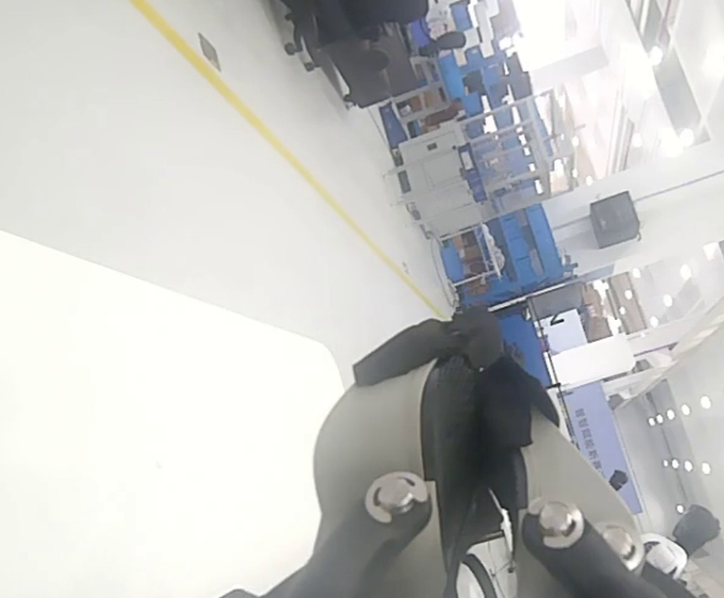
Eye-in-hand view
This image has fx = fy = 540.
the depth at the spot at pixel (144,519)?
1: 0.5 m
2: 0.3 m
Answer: 1
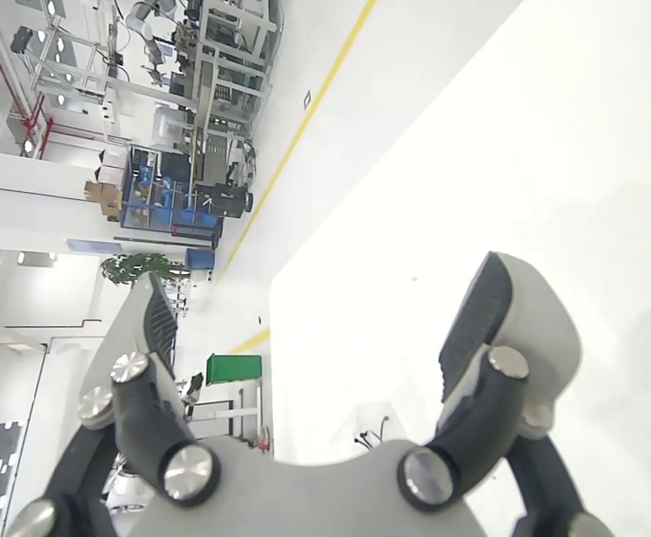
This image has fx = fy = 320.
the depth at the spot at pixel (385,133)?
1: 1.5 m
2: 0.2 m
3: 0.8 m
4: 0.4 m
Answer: 1
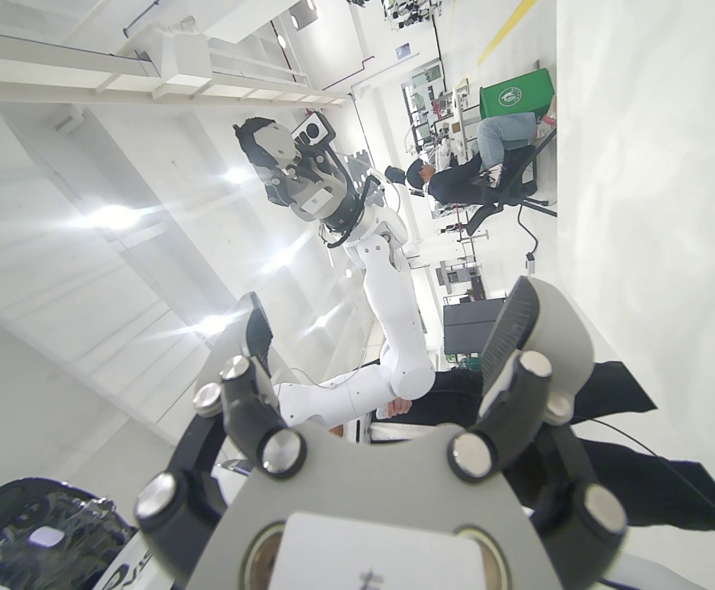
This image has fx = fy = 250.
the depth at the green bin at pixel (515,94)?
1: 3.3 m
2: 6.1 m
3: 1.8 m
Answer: 3
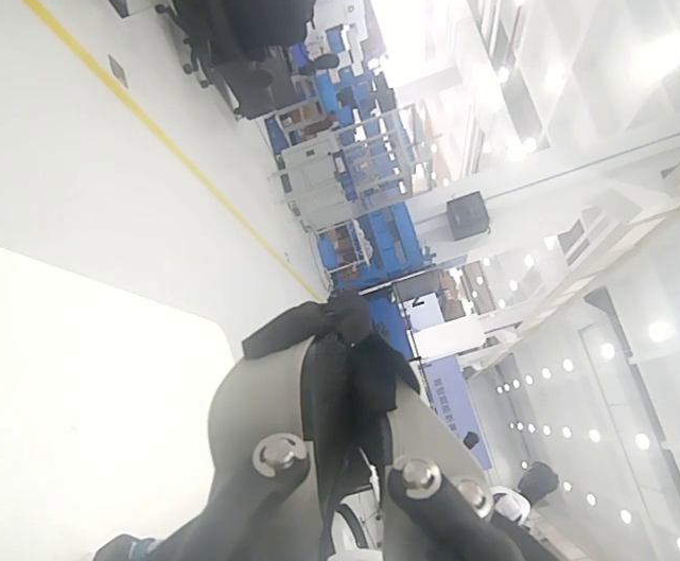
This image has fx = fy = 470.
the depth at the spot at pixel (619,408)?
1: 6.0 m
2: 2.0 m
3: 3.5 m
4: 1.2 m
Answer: 1
